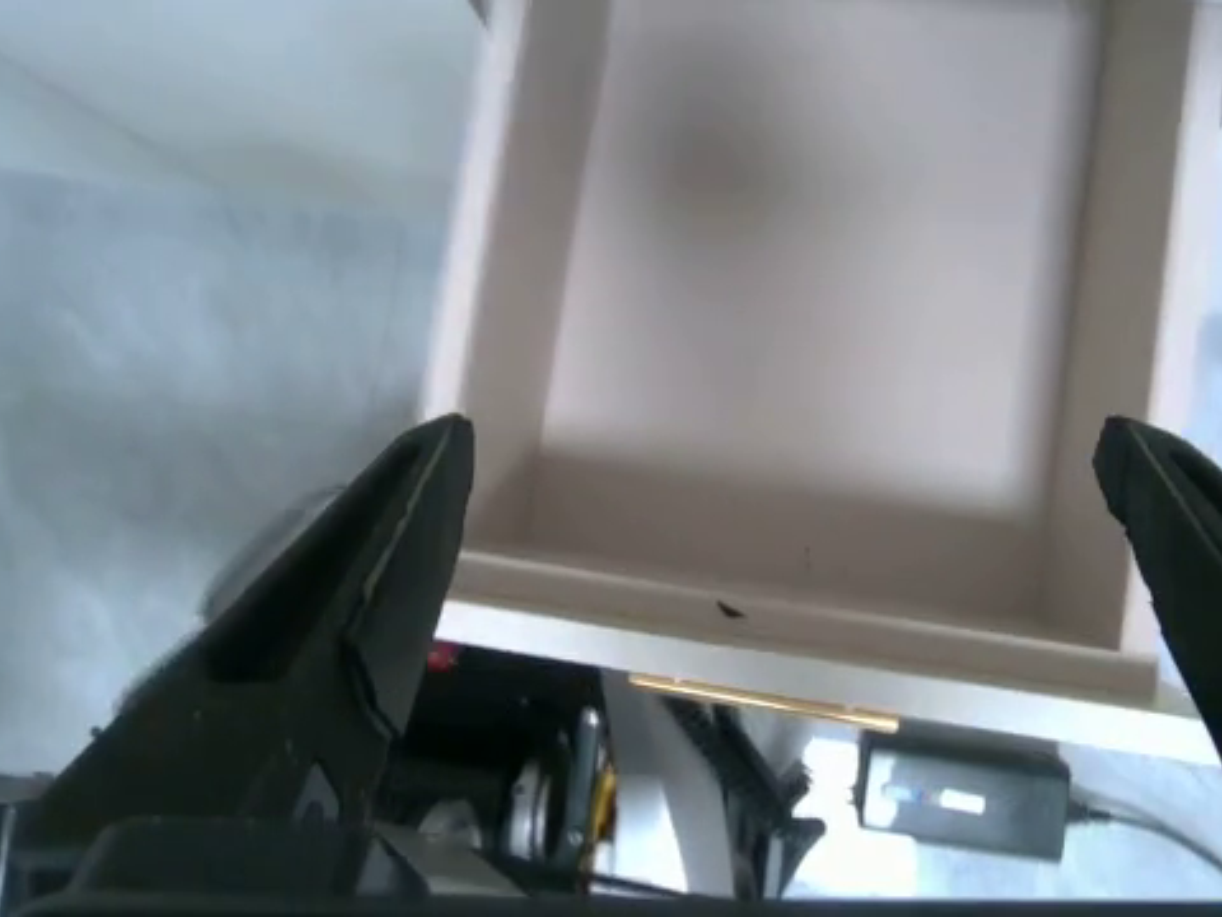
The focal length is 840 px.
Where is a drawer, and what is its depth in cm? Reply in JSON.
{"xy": [826, 266], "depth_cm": 53.5}
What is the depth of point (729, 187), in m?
0.538
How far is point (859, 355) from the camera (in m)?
0.533
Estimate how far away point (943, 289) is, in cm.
52.9
